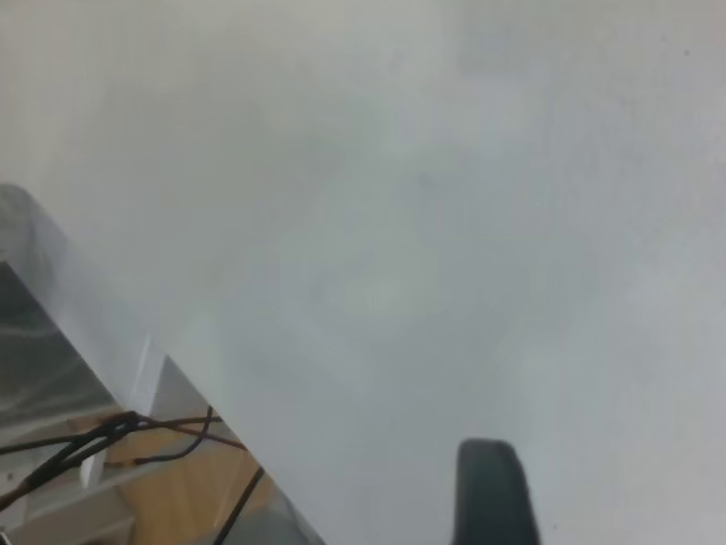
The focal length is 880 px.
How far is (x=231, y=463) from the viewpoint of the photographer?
6.922 ft

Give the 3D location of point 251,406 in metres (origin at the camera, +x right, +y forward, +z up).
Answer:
(-0.046, 0.365, -0.056)

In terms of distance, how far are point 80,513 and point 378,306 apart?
248.3cm

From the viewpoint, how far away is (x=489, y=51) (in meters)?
0.252

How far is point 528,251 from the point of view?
255 mm

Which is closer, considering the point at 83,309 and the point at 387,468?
the point at 387,468

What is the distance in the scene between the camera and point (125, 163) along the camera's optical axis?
1.303ft

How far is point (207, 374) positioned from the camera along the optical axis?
15.07 inches

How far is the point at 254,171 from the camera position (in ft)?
1.097

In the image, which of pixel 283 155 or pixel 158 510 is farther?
pixel 158 510

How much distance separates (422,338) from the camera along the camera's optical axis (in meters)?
0.290

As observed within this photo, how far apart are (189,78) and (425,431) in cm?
16.8

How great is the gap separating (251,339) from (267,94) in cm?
9.9

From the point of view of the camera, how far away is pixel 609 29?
8.88 inches

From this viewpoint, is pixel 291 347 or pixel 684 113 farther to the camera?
pixel 291 347

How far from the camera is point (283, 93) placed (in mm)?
315

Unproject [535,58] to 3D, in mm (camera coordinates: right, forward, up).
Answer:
(46, 242, 58)

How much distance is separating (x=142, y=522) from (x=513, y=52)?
248.5cm

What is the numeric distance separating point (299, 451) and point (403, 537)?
5.7 cm

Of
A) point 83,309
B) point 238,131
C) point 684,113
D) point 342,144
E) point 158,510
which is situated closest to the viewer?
point 684,113

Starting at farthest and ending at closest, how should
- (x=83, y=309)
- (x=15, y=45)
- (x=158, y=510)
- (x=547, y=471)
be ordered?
(x=158, y=510)
(x=83, y=309)
(x=15, y=45)
(x=547, y=471)

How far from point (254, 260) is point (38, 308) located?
1050mm

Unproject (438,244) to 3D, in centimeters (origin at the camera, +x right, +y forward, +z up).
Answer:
(2.4, 27.8, 0.9)
